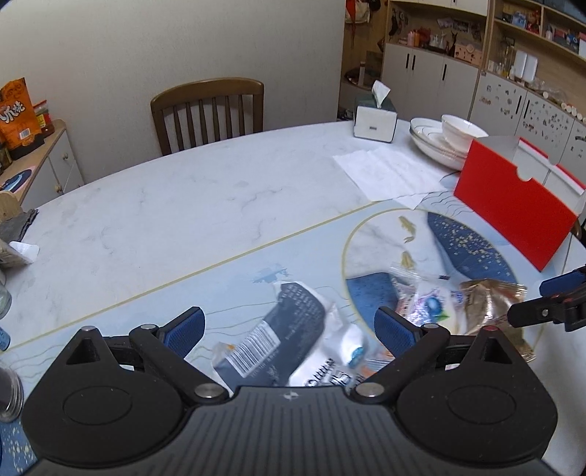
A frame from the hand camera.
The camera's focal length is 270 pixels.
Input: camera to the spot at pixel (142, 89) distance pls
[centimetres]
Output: 81.4
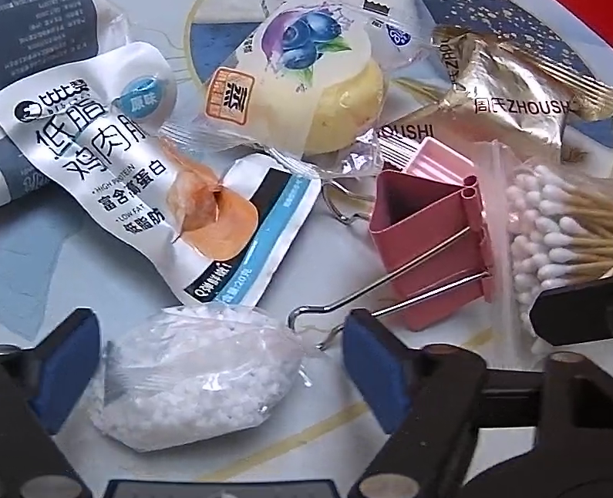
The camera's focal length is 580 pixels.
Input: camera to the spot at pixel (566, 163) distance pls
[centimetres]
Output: 26.3
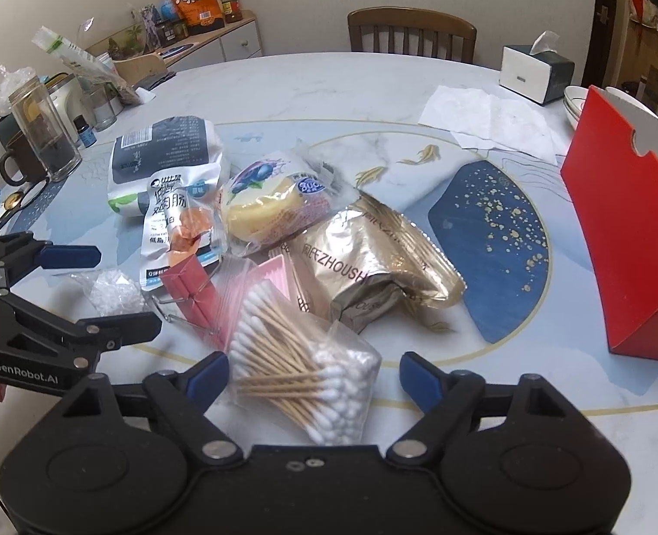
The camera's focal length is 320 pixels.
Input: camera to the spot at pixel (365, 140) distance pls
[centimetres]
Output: 31.1
